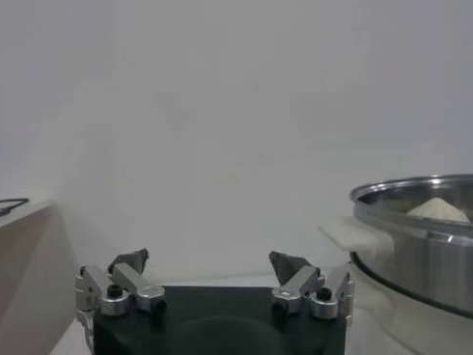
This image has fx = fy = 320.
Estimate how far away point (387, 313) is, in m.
0.311
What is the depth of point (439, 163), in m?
0.640
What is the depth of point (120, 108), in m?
0.664
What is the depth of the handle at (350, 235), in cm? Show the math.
Real span ~ 7.9 cm
Edges: (323, 222), (391, 254)
Span in the image = sqrt((391 - 323)**2 + (254 - 222)**2) = 75 px
Distance from the camera = focal length * real span / span in the image = 320 * 7.9 / 75 = 33.7 cm
